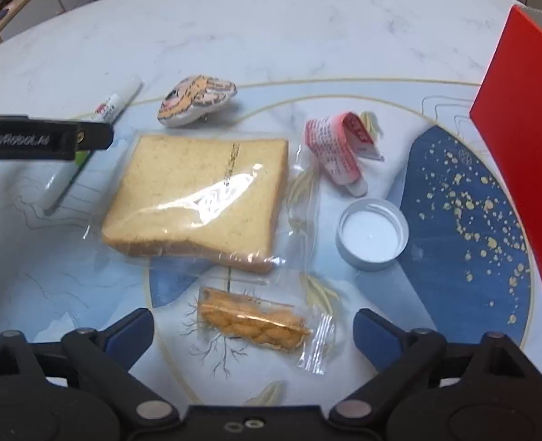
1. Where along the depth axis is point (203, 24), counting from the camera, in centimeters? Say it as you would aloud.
thirty-three centimetres
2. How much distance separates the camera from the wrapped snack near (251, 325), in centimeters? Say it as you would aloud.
fourteen centimetres
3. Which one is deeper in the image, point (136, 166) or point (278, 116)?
point (278, 116)
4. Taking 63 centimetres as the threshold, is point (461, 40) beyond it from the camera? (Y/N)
N
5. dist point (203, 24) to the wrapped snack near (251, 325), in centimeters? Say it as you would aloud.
thirty-three centimetres
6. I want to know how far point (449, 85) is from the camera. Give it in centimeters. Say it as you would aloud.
twenty-six centimetres
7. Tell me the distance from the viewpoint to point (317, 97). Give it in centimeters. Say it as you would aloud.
twenty-five centimetres
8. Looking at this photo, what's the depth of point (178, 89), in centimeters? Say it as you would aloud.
twenty-three centimetres
